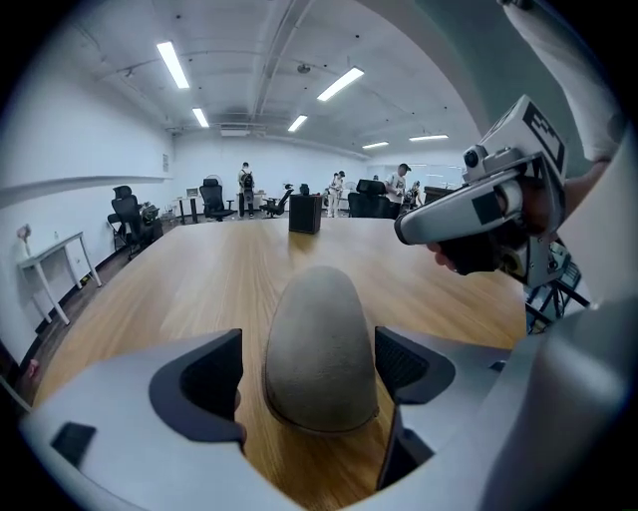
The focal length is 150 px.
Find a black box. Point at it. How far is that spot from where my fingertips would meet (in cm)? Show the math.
Where the fingertips would meet: pixel (326, 324), depth ≈ 11.0 cm
Black box: pixel (304, 219), depth ≈ 45.2 cm
Ahead = object depth - fingertip depth = 45.2 - 11.0 = 34.2 cm
Right of the fingertips ≈ -4.4 cm
Down from the fingertips ≈ -16.4 cm
Straight-line distance = sqrt(ahead^2 + right^2 + down^2) = sqrt(34.2^2 + (-4.4)^2 + (-16.4)^2) = 38.2 cm
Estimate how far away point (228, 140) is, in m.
4.07
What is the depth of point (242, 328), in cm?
14.5
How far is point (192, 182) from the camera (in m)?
4.03
